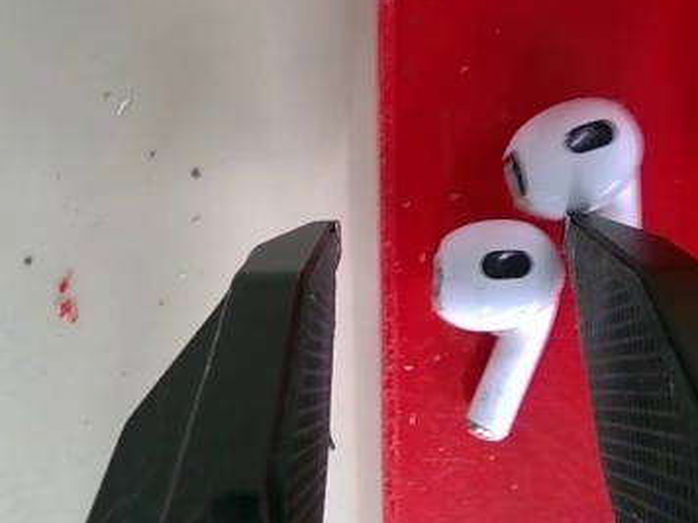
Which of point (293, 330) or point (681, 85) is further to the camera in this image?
point (681, 85)

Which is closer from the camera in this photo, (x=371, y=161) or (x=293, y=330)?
(x=293, y=330)

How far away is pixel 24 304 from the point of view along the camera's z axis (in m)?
0.133

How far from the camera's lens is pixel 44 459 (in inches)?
5.46

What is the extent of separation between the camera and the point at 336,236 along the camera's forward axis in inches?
3.97

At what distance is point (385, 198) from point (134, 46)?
47mm

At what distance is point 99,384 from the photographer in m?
0.136

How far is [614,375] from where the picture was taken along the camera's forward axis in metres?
0.084

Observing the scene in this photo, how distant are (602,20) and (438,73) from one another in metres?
0.028

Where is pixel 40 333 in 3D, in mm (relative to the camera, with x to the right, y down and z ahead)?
(-51, 12, 134)

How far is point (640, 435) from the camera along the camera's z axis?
76mm

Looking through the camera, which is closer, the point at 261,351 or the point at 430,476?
the point at 261,351

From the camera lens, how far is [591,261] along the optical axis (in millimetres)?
92

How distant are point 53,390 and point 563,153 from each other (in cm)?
9.2

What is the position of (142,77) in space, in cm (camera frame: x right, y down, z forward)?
(-3.3, -3.0, 12.4)

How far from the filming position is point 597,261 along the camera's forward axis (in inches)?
3.55

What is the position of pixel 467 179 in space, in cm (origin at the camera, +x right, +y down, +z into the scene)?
(1.9, -1.3, 12.3)

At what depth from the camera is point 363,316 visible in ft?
0.423

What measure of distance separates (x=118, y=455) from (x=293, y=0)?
7.9 cm

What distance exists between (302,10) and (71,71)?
38 mm
